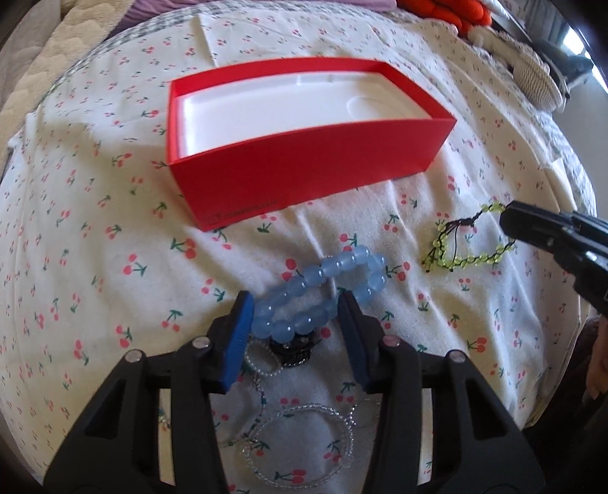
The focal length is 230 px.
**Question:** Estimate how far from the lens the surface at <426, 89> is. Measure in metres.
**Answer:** 0.228 m.

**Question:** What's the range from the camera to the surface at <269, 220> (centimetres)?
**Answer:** 13.6 cm.

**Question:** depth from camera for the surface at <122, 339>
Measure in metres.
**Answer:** 0.099 m.

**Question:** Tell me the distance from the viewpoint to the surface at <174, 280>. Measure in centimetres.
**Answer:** 11.7 cm.

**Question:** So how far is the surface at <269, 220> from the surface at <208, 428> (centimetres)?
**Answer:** 11.2 cm.

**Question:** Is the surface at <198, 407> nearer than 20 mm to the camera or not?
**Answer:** No.

